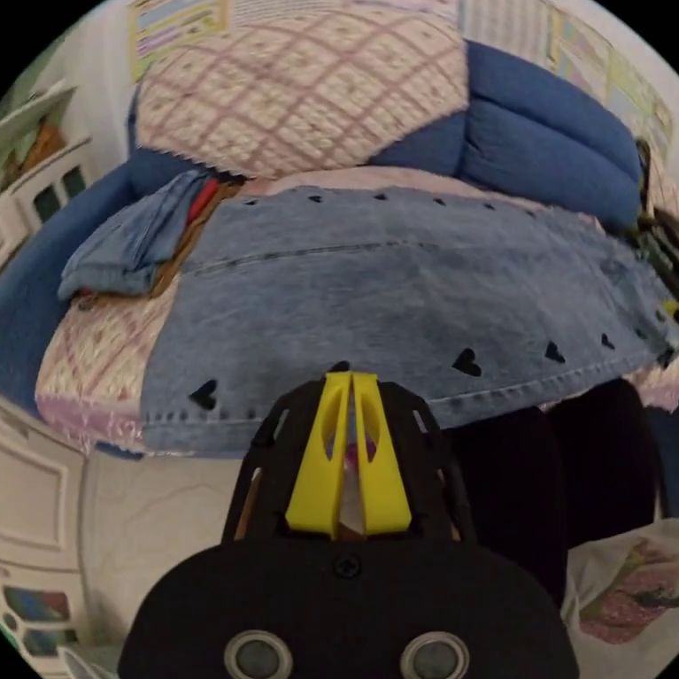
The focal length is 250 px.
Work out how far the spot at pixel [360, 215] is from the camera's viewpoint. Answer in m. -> 1.401 metres.
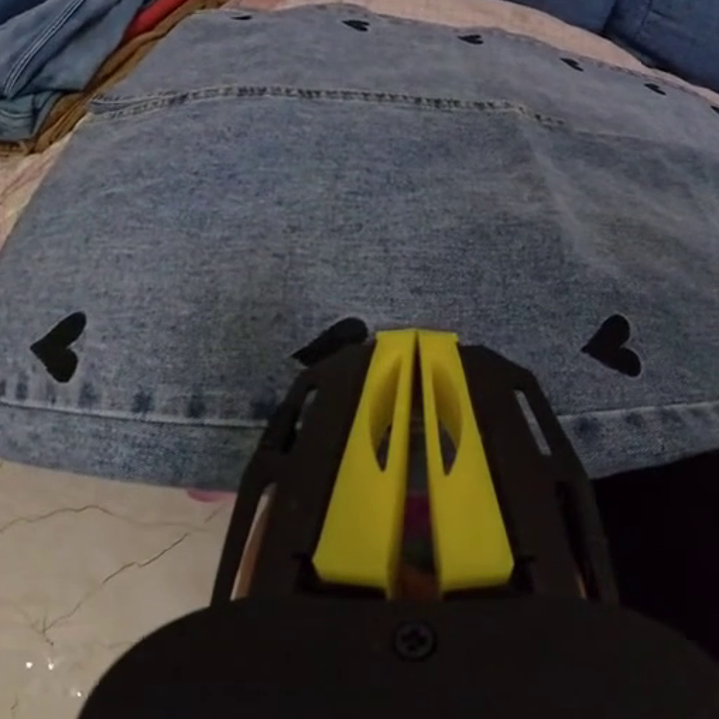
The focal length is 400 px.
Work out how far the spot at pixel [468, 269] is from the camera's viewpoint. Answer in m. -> 0.620 metres.
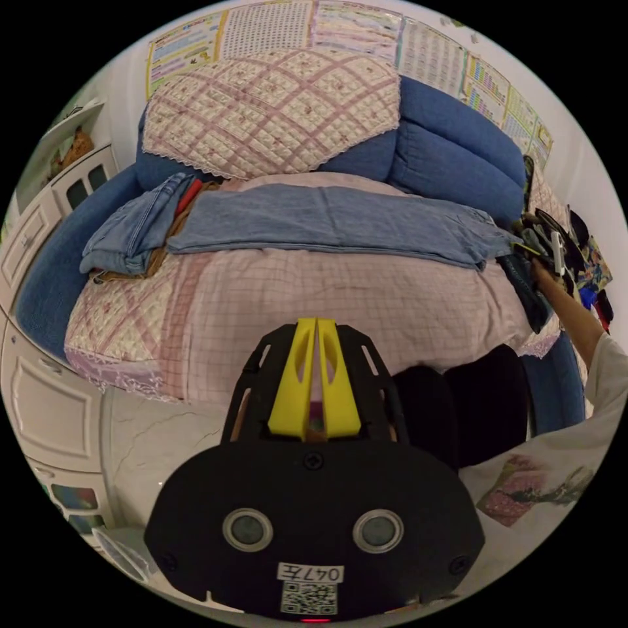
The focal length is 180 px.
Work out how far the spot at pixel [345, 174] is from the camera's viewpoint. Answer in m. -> 1.646 metres.
